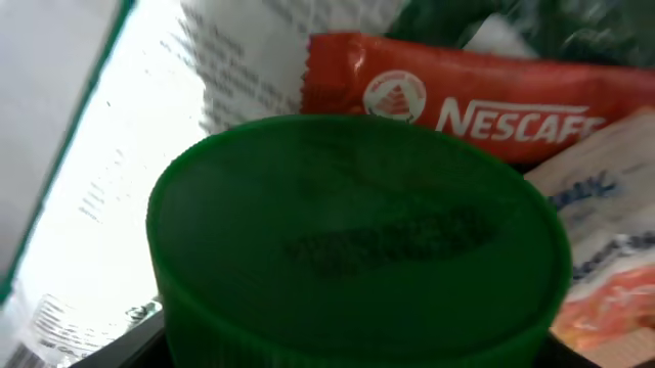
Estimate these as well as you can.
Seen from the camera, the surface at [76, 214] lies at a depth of 0.102 m.
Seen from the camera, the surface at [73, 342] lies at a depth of 0.126 m.
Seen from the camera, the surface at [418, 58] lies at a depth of 0.073 m.
